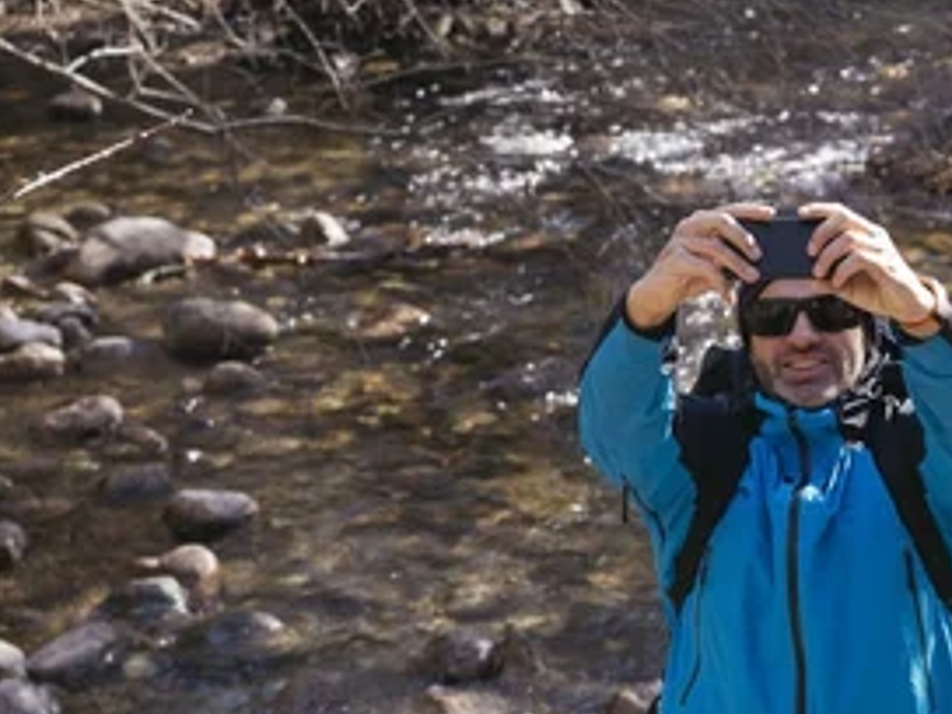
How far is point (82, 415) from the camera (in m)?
9.758
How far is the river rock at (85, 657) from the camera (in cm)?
764.5
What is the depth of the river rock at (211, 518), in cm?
875.0
